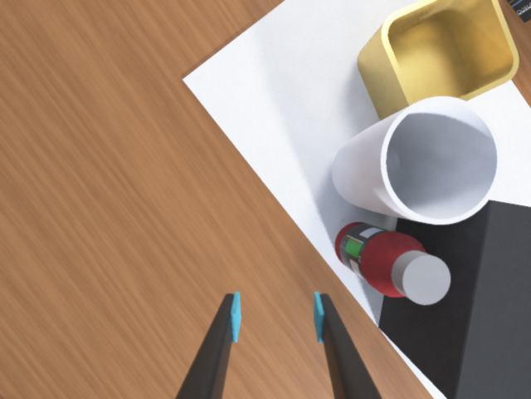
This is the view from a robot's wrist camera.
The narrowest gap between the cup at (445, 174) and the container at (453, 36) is 10 mm.
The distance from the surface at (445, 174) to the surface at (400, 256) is 79 mm.
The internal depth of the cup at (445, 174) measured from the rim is 98 mm.
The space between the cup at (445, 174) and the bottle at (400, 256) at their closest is 11 mm.
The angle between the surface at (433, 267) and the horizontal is 0°.
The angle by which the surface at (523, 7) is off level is 90°.
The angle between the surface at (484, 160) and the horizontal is 90°.
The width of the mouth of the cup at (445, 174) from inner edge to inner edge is 69 mm.
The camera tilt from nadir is 5°.
